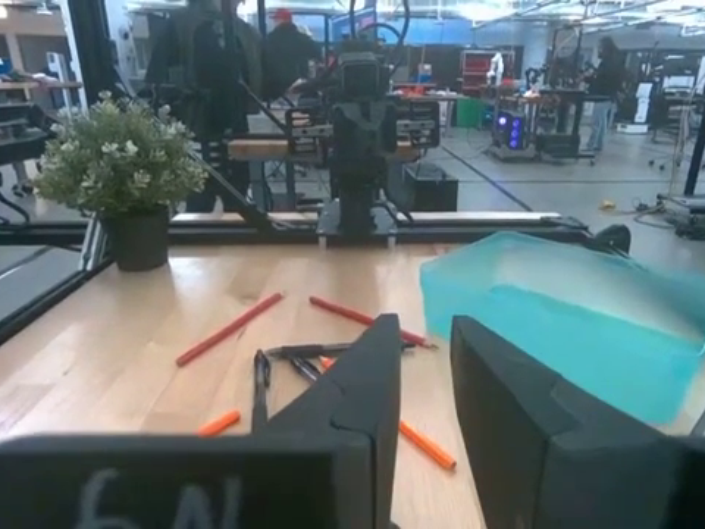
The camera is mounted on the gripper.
(1) distance camera the surface at column 627, row 157
A rough figure will do.
Solution: approximately 5.1 m
(2) What's the depth to the surface at column 501, row 113? A rough figure will do.
Solution: approximately 5.0 m
(3) depth check: the surface at column 416, row 285 vs the surface at column 429, row 197, which is farther
Solution: the surface at column 429, row 197
(4) Quick one: depth of the surface at column 598, row 77? A rough figure will do.
Solution: approximately 4.7 m
(5) camera to the surface at column 629, row 88 longer than camera to the surface at column 127, row 326? Return a boolean.
Solution: true
